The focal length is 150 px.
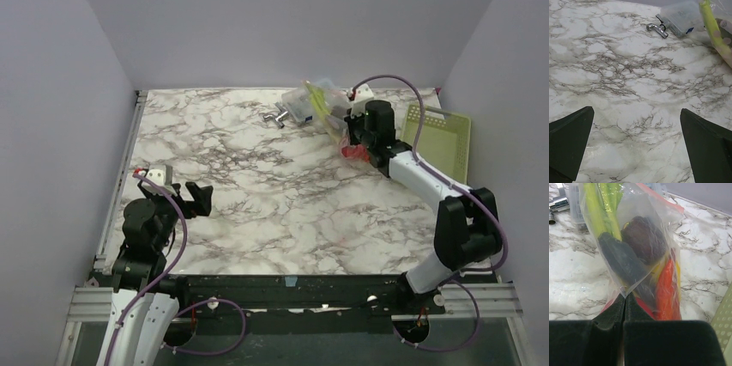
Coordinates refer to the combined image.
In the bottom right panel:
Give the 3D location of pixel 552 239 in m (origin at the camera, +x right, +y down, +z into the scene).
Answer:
(-0.189, -0.076, 0.309)

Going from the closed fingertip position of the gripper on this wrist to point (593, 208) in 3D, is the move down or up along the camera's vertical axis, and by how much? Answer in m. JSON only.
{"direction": "up", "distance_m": 0.117}

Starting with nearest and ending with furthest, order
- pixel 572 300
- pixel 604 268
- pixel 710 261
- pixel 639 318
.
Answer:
1. pixel 639 318
2. pixel 572 300
3. pixel 604 268
4. pixel 710 261

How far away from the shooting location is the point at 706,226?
0.390 meters

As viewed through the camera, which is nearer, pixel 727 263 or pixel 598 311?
pixel 598 311

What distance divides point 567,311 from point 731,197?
18.27 inches

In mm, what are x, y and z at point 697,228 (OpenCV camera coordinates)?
(145, -116, 384)

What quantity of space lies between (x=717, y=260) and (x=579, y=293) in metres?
0.325

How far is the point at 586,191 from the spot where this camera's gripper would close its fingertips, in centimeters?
16.4

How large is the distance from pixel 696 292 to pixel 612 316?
0.290 metres

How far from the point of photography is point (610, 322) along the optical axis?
0.251 ft

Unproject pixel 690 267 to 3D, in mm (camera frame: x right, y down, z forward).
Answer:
(115, -16, 351)

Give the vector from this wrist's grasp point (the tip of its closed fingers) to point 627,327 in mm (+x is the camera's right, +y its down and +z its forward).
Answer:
(10, -8, -115)

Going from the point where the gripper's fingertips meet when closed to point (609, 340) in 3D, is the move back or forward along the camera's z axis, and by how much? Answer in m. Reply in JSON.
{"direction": "back", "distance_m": 0.101}

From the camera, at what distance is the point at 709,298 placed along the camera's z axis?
340 millimetres

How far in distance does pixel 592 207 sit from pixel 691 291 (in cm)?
25.9

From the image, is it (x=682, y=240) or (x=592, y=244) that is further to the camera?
(x=682, y=240)

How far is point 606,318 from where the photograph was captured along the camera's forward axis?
8.2 cm

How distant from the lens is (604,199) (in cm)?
22.1

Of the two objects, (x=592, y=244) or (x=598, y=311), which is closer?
(x=598, y=311)

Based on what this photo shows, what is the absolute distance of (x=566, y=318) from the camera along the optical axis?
276 millimetres

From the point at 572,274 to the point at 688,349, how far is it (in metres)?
0.307

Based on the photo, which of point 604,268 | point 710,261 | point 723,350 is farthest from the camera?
point 710,261

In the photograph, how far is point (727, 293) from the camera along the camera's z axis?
341mm

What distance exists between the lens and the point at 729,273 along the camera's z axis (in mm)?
366

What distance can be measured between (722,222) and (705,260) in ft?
0.414

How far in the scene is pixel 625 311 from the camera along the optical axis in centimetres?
9.4
